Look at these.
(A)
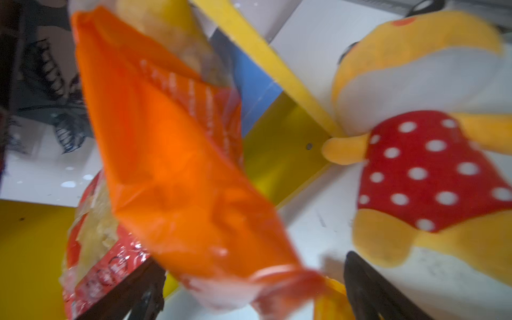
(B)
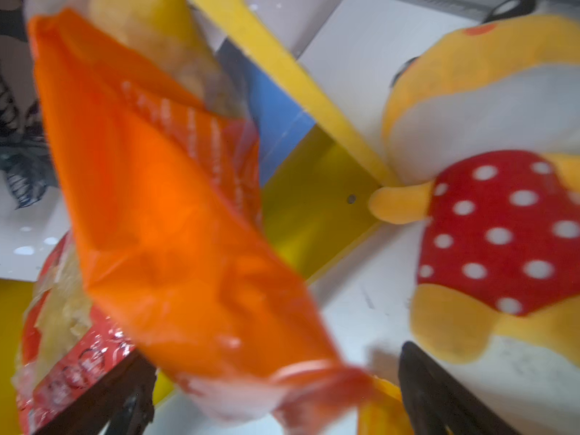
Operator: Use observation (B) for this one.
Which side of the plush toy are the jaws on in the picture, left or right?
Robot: Left
